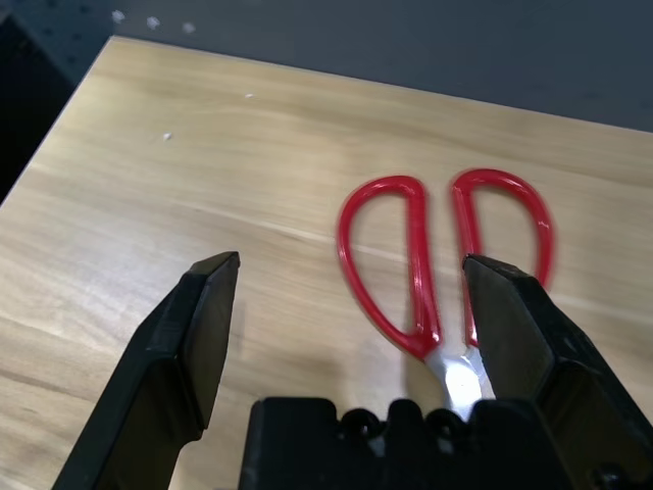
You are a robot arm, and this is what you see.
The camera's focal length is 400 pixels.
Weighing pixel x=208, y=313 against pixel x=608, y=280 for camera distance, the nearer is pixel x=208, y=313.
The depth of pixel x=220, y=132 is 0.221 m.
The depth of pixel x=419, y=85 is 0.213 m.
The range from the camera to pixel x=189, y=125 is 0.225 m.
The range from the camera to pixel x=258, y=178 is 0.208 m.
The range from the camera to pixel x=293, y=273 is 0.187 m.
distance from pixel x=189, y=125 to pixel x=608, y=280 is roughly 0.222 m
